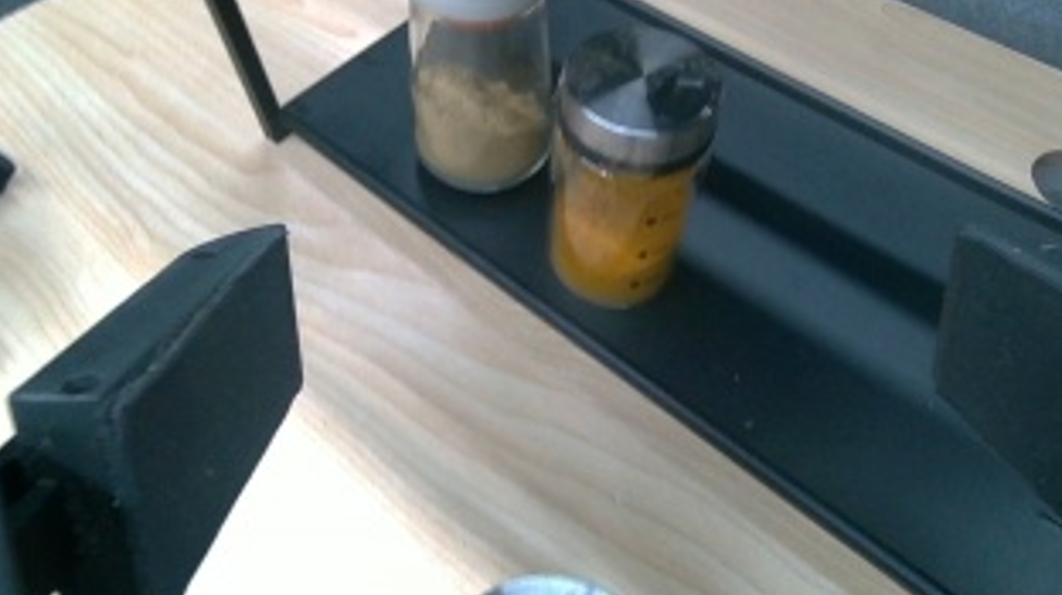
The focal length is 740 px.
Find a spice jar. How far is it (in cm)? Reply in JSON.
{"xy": [638, 110], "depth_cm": 24.1}
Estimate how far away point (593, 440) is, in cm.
28.9
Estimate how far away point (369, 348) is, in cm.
31.3
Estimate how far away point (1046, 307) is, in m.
0.077
